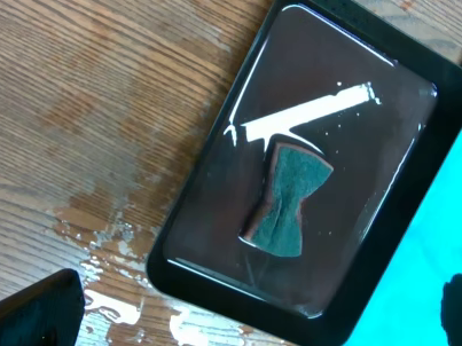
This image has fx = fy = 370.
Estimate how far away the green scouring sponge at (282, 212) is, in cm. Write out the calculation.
Actual span ≈ 9.5 cm
Edges: (268, 251), (307, 150)
Span in pixels = √((307 − 268)² + (251 − 150)²) = 108 px
Depth = focal length × actual span ÷ span in pixels = 370 × 9.5 ÷ 108 = 32.5 cm
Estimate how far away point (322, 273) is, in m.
0.353
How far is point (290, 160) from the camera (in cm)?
30.6
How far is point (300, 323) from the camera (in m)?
0.346
